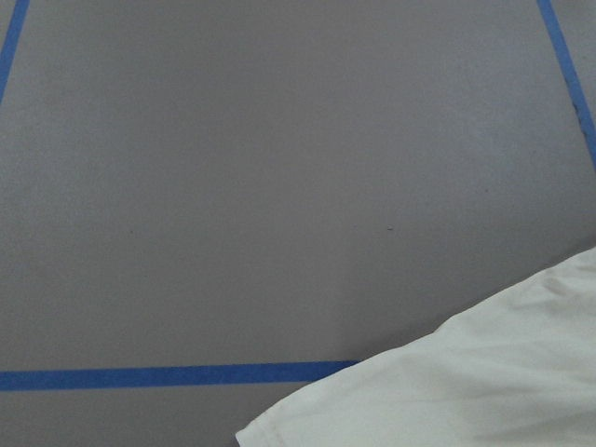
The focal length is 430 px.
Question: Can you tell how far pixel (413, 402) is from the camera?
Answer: That's 8.6 in.

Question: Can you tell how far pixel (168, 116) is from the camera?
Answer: That's 11.4 in.

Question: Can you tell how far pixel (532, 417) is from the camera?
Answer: That's 8.5 in.

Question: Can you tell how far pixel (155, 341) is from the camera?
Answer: That's 9.3 in.

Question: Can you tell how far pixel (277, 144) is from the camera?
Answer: That's 11.1 in.

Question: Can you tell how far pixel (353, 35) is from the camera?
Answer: That's 12.5 in.

